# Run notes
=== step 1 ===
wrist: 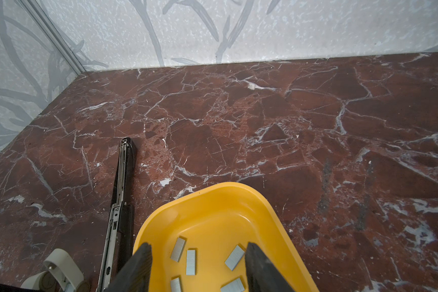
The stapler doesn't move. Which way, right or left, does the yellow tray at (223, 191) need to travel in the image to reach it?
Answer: Left
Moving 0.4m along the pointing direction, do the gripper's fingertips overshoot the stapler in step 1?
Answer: Yes
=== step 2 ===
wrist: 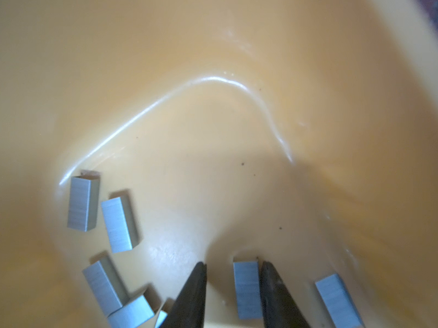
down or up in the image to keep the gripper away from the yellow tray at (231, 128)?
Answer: Down
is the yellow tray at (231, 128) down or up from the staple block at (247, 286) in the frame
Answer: Up
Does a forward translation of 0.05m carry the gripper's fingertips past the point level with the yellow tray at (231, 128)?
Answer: Yes
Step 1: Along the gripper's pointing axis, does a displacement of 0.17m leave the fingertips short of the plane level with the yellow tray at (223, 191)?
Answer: No
